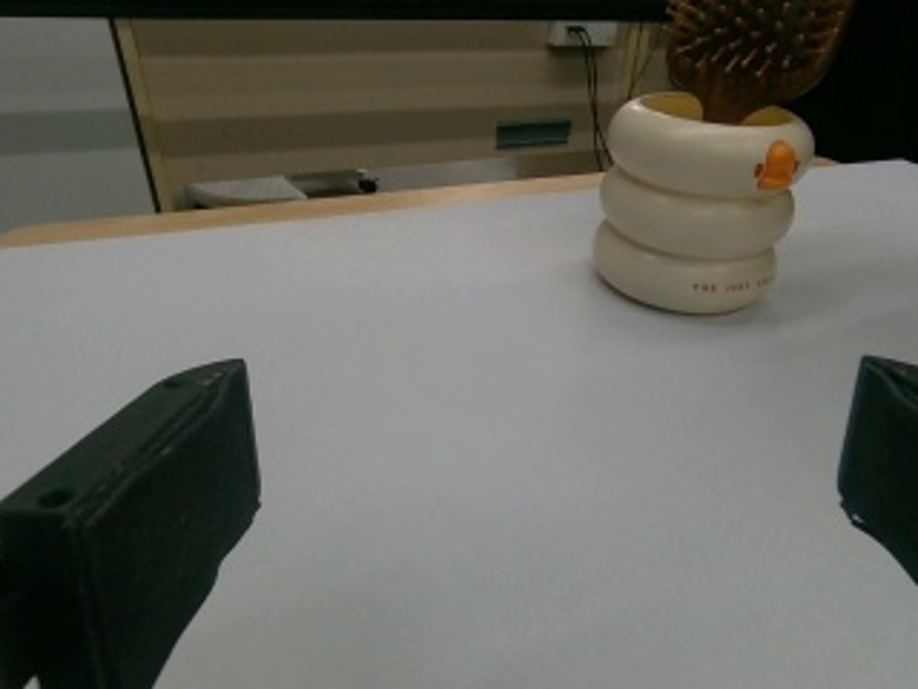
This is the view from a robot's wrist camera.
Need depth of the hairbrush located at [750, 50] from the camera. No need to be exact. About 299 millimeters
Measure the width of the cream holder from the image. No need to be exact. About 96 millimeters
